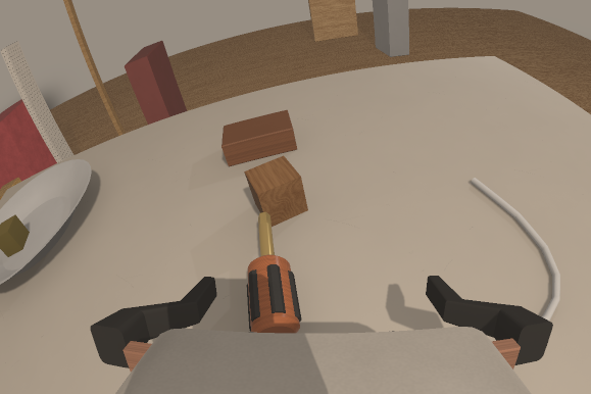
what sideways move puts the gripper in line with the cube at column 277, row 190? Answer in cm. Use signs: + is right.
-2.6
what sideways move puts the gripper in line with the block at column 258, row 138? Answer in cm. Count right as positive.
-5.0
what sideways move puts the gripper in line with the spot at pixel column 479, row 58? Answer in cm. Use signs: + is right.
23.0
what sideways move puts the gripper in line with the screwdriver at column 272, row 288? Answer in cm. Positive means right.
-2.3
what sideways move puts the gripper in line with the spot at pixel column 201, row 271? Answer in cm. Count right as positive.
-7.3
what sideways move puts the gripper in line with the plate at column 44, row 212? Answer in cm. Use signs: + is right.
-29.8
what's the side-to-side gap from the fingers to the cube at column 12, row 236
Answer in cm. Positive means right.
-29.6
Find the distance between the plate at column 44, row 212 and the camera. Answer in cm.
26.2
